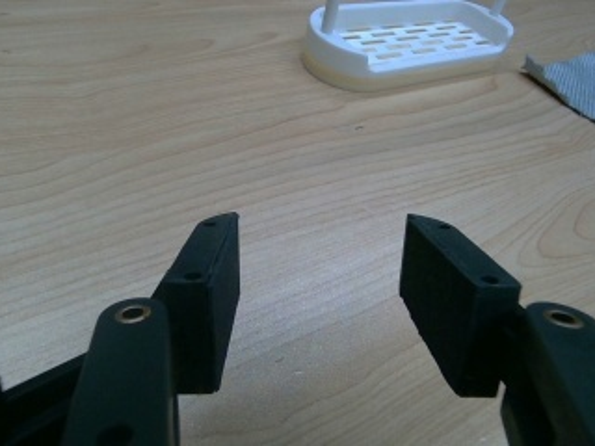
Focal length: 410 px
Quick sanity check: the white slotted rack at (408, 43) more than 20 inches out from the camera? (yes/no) No.
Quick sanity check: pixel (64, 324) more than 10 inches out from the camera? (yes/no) No.
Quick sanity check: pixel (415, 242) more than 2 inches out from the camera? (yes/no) Yes.
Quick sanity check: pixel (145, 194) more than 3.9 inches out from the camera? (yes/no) Yes.
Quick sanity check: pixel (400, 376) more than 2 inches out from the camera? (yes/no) Yes.
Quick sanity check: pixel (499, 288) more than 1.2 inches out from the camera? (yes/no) Yes.
